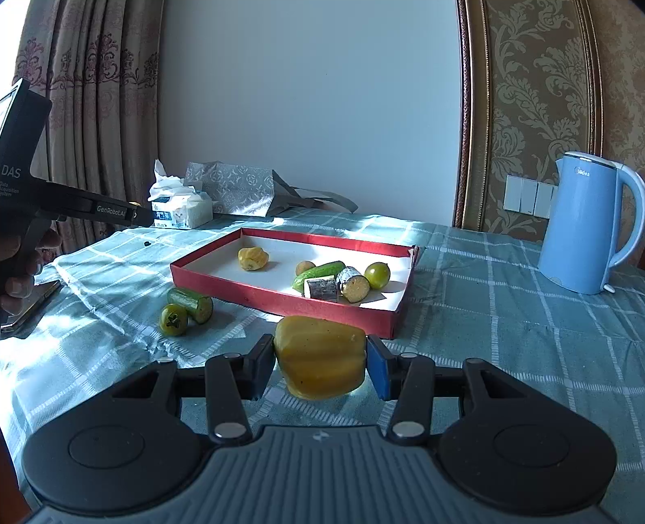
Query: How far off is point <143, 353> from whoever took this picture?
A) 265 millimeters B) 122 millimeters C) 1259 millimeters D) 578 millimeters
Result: A
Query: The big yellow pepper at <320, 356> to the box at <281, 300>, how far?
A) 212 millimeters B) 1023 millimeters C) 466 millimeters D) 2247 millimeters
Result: A
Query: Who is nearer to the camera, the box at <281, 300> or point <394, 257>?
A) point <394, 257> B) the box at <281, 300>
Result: B
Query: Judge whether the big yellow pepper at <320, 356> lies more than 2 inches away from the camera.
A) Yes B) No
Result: A
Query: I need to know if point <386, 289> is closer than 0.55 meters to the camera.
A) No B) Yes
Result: B
